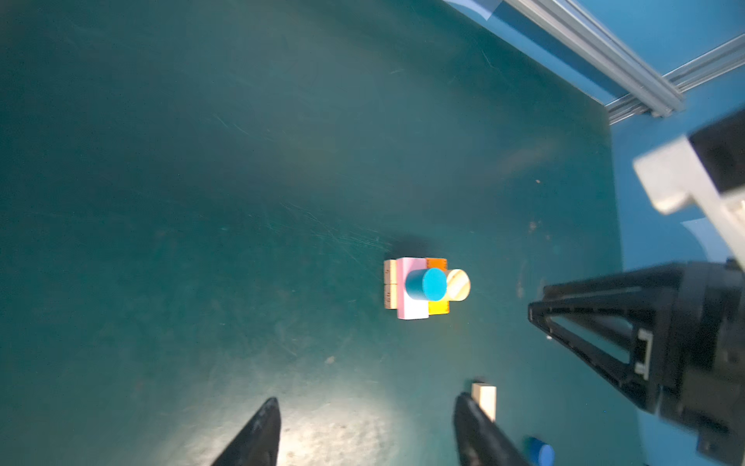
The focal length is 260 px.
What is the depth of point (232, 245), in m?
0.23
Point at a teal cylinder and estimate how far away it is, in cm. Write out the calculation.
Pixel: (425, 282)
Edge pixels: (405, 284), (446, 284)
Apparent size = 446 − 405 = 41 px
Real size ≈ 4.0 cm
Distance = focal length × real size / apparent size = 260 × 4.0 / 41 = 25.4 cm
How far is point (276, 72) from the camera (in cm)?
26.2
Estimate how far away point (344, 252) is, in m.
0.28
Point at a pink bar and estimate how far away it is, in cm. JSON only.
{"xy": [412, 308], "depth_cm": 27.0}
